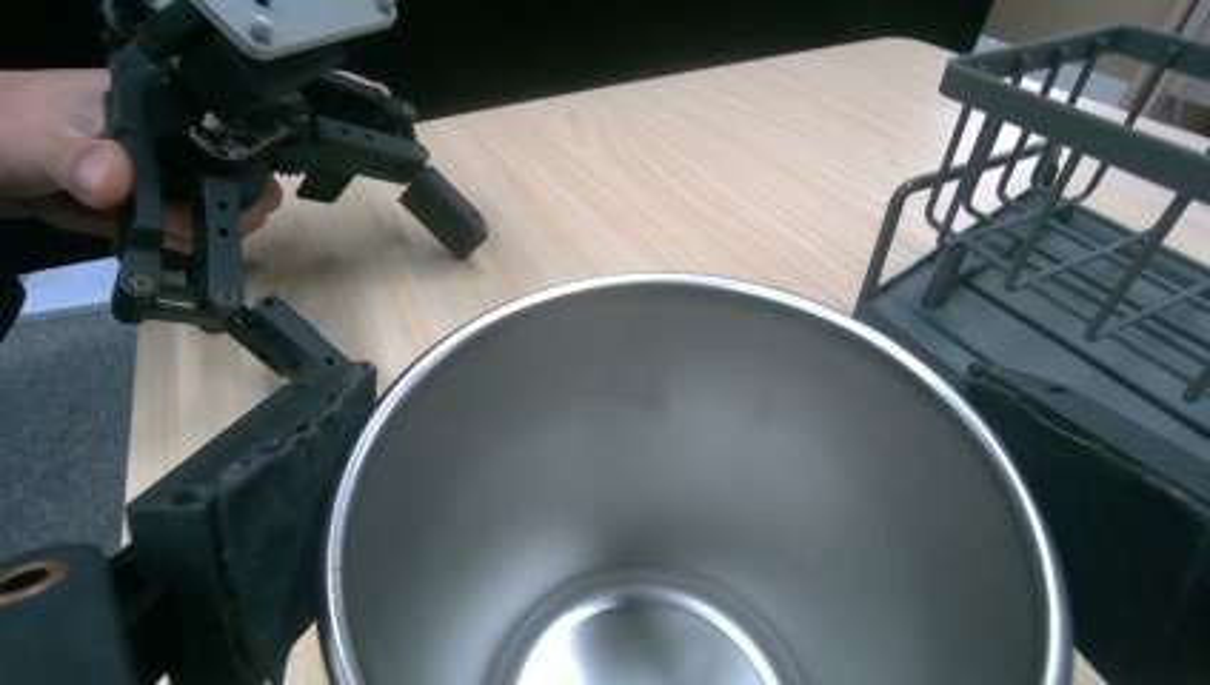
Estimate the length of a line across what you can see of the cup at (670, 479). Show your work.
Physical size ≈ 7.6 cm
Edges: (341, 479), (1020, 479)
Apparent size = 1020 - 341 = 679 px
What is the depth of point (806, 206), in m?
0.327
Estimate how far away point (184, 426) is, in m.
0.216
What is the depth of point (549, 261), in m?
0.291
